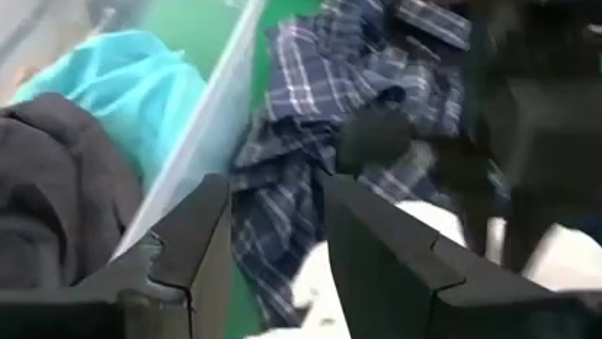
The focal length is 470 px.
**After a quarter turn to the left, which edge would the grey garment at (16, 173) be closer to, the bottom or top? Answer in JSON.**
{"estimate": "bottom"}

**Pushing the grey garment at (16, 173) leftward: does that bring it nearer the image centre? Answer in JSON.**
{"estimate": "no"}

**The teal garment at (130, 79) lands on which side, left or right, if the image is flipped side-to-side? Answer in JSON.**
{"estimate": "right"}

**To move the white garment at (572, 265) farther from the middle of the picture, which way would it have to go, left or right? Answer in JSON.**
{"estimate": "right"}

